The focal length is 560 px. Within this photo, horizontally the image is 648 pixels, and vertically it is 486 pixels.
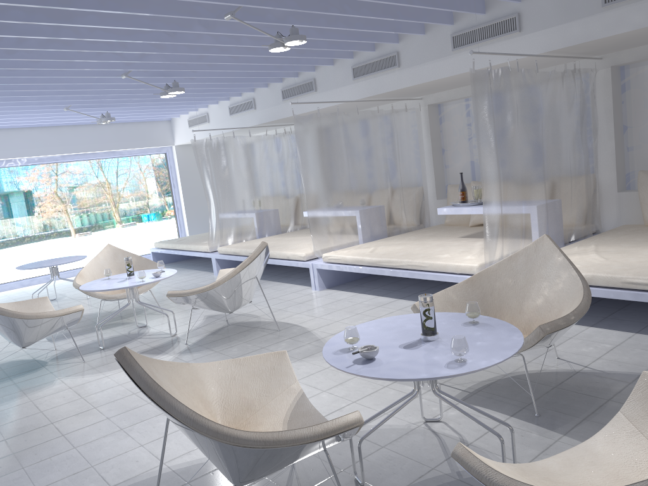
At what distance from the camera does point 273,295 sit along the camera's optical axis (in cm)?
600

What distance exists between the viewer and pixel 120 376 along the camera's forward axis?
4018 mm

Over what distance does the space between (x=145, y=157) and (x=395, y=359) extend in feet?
34.7

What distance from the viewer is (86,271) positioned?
5.83 metres

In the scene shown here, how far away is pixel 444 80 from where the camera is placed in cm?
570

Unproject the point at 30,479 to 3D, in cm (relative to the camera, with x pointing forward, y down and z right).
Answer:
(269, 113, -141)

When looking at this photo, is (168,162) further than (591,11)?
Yes

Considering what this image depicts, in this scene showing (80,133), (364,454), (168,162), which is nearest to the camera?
(364,454)

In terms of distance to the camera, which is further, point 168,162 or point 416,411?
point 168,162

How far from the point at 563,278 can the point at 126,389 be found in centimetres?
281

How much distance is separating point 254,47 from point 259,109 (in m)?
2.44

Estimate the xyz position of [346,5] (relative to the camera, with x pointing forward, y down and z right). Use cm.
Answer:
(443, -188, 18)

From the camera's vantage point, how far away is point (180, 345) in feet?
15.1

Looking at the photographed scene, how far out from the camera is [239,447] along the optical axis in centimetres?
176

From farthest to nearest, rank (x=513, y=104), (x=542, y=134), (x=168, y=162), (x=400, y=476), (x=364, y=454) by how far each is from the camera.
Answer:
(x=168, y=162), (x=542, y=134), (x=513, y=104), (x=364, y=454), (x=400, y=476)

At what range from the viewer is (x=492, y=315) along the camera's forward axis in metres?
3.28

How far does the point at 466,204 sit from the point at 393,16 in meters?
1.84

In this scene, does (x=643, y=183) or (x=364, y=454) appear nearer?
(x=364, y=454)

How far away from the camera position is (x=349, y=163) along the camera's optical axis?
6.25 meters

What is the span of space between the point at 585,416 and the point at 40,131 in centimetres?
879

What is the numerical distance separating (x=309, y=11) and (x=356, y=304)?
100 inches

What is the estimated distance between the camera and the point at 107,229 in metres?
11.3

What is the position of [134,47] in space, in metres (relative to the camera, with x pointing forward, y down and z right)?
(4.78, -1.66, -1.62)
